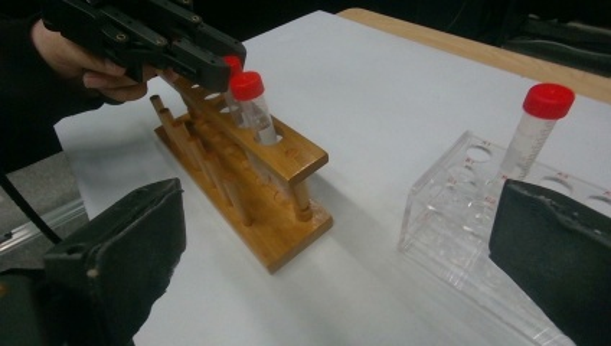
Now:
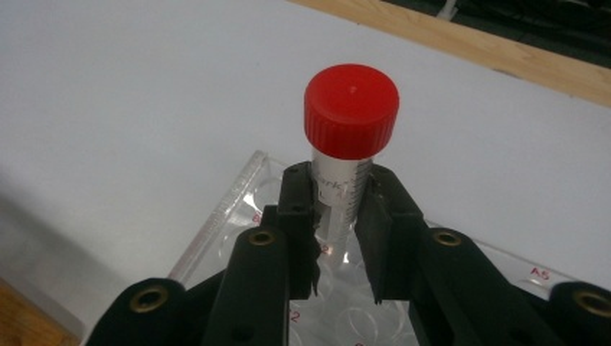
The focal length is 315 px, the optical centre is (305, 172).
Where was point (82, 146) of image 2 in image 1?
[325, 131]
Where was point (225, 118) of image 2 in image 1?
[415, 128]
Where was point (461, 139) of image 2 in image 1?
out of view
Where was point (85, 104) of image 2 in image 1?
[324, 108]
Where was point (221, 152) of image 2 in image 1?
[412, 146]
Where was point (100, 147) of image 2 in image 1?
[335, 133]
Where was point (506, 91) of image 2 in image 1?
out of view
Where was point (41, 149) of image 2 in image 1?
[301, 129]
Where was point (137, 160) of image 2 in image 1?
[358, 143]
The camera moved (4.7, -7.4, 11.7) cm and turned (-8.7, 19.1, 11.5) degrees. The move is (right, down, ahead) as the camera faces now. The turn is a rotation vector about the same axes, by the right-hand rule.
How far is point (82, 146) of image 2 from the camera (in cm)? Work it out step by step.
Same point in image 1: (325, 131)
Lens distortion: small
Corrected for the turn = (325, 131) rotated by (8.7, -19.1, -11.5) degrees = (203, 86)
Parallax in x = 203 − 82 = 121 px
Pixels from centre = 203 − 305 = -102 px
Depth = (focal length × move right − pixels from centre × move ahead) ÷ parallax = (315 × 4.7 − (-102) × 11.7) ÷ 121 = (1480.5 − (-1193.4)) ÷ 121 = 2673.9 ÷ 121 = 22.1 cm
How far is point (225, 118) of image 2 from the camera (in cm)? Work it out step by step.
Same point in image 1: (415, 128)
Lens distortion: small
Corrected for the turn = (415, 128) rotated by (8.7, -19.1, -11.5) degrees = (293, 71)
Parallax in x = 293 − 225 = 68 px
Pixels from centre = 293 − 305 = -12 px
Depth = (focal length × move right − pixels from centre × move ahead) ÷ parallax = (315 × 4.7 − (-12) × 11.7) ÷ 68 = (1480.5 − (-140.4)) ÷ 68 = 1620.9 ÷ 68 = 23.8 cm
